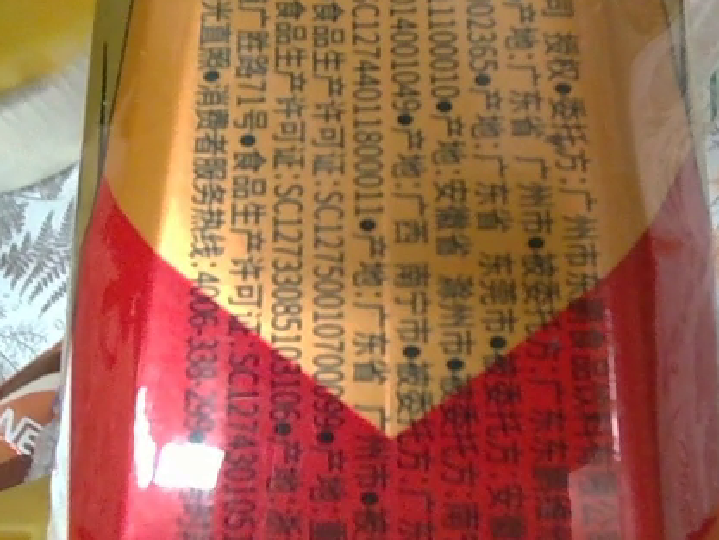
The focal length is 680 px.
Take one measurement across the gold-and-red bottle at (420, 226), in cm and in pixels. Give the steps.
Real size ≈ 5.4 cm
Endpoints: (80, 226), (709, 226)
Size in the image = 709 − 80 = 629 px
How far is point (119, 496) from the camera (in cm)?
4.8
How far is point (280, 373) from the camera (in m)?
0.049
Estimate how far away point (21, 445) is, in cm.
27.7
